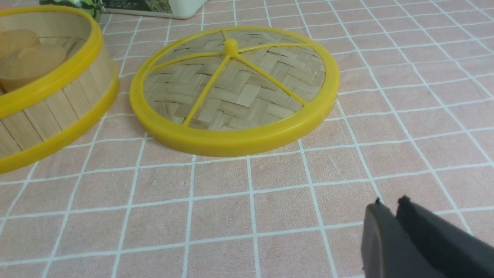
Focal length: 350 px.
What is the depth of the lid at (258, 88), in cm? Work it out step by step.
Real size ≈ 21.2 cm
Edge pixels: (130, 103), (339, 80)
Apparent size = √((339 − 130)² + (103 − 80)²) = 210 px
Depth = focal length × real size ÷ apparent size = 350 × 21.2 ÷ 210 = 35.3 cm
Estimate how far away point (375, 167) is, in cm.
29.0
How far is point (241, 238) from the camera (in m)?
0.250
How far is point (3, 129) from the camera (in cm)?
29.5
